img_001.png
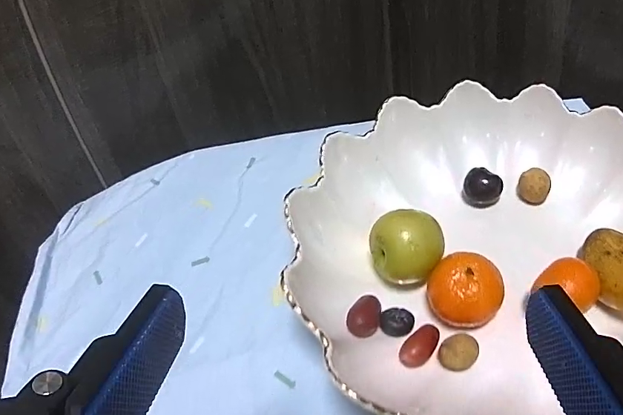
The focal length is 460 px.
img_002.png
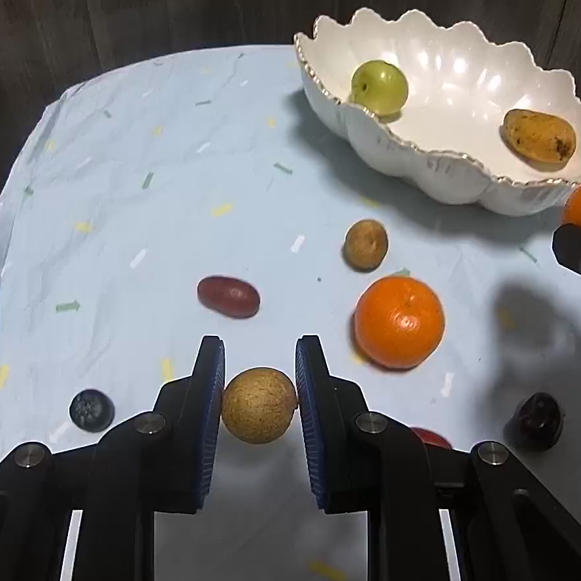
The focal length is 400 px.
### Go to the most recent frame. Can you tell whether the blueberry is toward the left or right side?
Left

